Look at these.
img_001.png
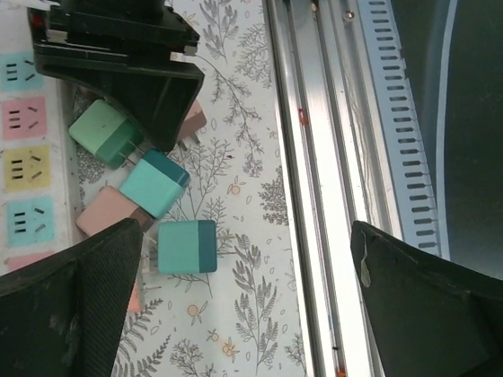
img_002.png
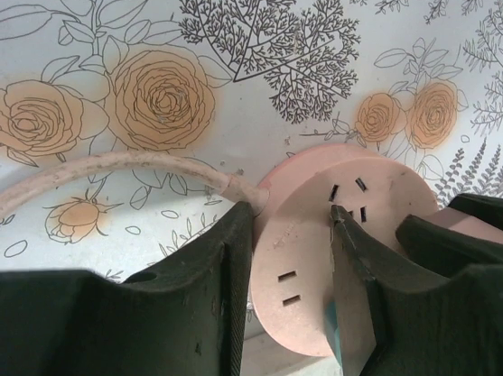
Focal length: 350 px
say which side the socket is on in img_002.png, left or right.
Right

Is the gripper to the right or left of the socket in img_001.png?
Right

